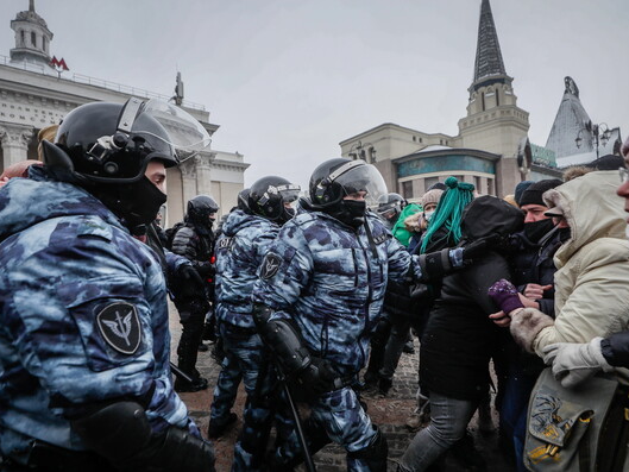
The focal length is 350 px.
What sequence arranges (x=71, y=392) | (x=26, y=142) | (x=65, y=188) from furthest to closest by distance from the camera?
1. (x=26, y=142)
2. (x=65, y=188)
3. (x=71, y=392)

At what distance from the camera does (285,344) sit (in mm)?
2131

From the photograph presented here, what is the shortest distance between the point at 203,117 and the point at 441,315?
1352 inches

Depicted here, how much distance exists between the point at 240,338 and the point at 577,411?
262 cm

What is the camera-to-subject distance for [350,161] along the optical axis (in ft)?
9.06

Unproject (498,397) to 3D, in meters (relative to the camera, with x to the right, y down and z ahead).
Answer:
(1.63, 1.43, 3.07)

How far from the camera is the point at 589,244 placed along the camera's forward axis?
5.65ft

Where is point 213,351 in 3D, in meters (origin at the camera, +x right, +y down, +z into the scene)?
(-1.67, 1.91, 5.94)

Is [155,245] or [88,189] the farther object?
[155,245]

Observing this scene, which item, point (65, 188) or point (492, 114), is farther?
point (492, 114)

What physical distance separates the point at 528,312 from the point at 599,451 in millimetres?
659

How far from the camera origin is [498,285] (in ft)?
6.85

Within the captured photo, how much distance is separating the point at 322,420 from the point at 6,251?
1.87 metres

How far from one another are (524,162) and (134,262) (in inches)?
1881

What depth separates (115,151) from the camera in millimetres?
1410

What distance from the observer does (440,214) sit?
124 inches

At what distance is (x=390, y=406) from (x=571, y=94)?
69913mm

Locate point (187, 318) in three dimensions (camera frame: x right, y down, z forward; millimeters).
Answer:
(-1580, 1022, 4480)

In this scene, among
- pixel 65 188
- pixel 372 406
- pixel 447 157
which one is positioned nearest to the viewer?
pixel 65 188

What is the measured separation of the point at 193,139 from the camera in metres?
2.25

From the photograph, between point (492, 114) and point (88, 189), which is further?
point (492, 114)

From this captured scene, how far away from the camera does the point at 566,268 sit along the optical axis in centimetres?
181

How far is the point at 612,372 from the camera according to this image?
1.57 meters
